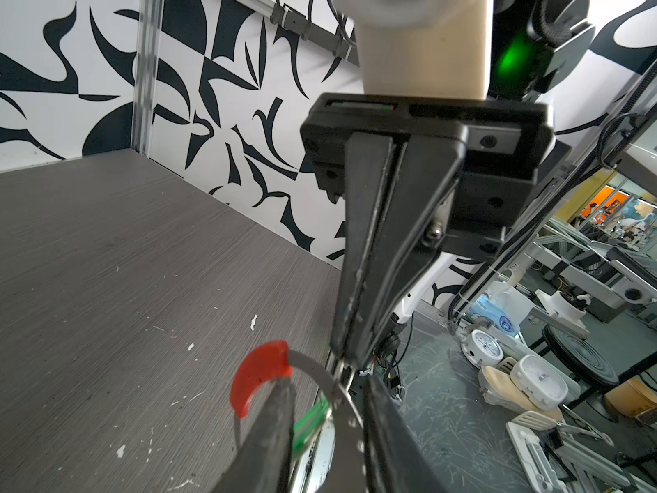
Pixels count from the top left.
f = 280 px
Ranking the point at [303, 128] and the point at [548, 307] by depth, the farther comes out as the point at [548, 307].
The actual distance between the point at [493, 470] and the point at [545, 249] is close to 44 centimetres.
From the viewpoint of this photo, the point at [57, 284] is 41 centimetres away.
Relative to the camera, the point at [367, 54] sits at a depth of 10 centimetres.
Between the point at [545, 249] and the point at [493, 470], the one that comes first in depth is the point at [493, 470].
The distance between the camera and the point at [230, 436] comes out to 37 centimetres.
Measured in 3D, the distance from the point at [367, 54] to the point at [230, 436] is 42 centimetres.
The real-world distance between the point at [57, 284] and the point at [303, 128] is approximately 50 centimetres.
